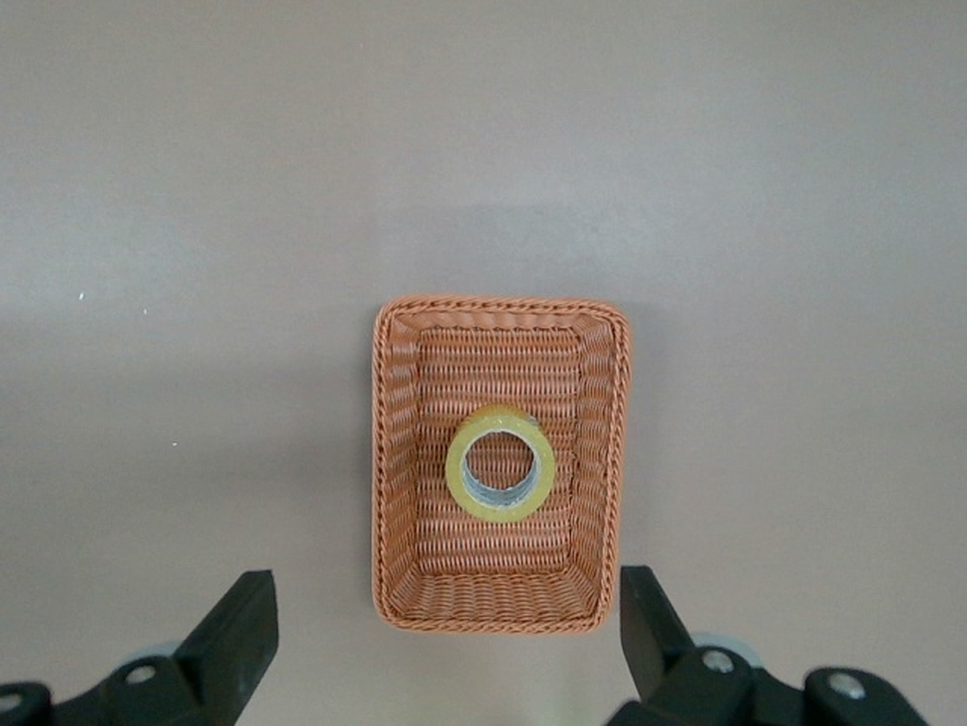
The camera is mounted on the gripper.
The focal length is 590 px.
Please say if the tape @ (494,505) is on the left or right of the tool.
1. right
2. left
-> 1. right
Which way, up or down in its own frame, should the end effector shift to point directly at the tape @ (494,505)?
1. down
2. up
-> 1. down
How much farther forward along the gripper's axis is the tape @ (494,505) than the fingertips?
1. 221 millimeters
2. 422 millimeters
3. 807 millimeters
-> 2. 422 millimeters
